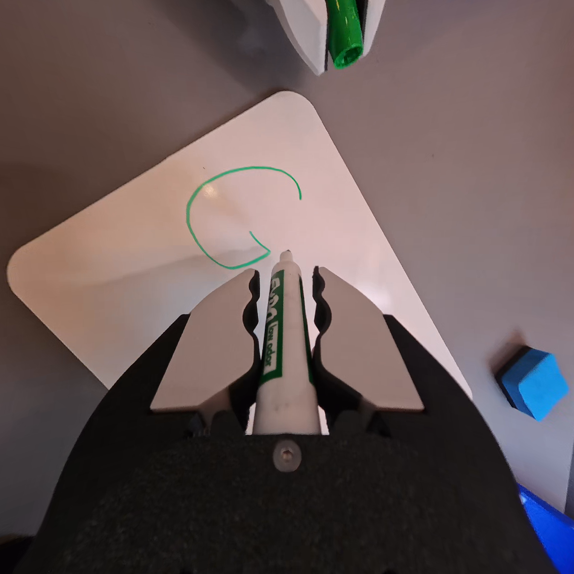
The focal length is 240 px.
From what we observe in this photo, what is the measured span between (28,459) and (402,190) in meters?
0.330

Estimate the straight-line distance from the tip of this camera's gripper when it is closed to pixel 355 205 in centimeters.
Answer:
9.0

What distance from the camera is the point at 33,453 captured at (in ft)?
0.519

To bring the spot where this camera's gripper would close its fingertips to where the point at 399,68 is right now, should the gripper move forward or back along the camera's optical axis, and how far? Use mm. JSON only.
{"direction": "forward", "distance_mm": 44}

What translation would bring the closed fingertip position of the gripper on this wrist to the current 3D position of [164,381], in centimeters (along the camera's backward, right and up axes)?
(7.6, -3.5, -3.5)

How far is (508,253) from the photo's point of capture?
8.93 inches

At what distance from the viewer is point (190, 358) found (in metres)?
0.075

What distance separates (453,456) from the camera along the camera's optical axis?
0.053m

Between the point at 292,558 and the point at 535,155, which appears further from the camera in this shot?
the point at 535,155

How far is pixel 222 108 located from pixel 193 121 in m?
0.022

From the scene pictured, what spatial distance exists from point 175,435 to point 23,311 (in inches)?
6.64

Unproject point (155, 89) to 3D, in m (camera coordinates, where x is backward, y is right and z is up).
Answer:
(-0.155, -0.085, 0.127)

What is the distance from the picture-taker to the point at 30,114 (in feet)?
0.468

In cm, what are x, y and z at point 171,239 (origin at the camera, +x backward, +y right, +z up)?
(-16.4, -7.9, 3.2)

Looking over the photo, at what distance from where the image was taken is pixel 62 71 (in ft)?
0.472

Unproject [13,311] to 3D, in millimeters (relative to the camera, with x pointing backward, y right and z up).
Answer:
(-149, -170, -15)

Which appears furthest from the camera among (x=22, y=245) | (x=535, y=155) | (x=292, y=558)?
(x=535, y=155)

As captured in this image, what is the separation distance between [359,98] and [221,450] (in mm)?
233

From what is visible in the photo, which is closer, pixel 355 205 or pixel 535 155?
pixel 355 205

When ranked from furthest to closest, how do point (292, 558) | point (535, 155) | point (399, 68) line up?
point (535, 155), point (399, 68), point (292, 558)

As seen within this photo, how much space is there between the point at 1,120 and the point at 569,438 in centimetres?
56.4

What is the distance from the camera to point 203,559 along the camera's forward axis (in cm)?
3.8

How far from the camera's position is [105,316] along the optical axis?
0.160 meters

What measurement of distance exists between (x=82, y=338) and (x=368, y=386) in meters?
0.182

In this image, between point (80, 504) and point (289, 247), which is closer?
point (80, 504)

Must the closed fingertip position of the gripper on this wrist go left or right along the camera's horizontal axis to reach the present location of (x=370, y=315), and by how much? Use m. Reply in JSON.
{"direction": "right", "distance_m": 0.033}

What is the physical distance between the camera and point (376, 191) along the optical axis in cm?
19.3
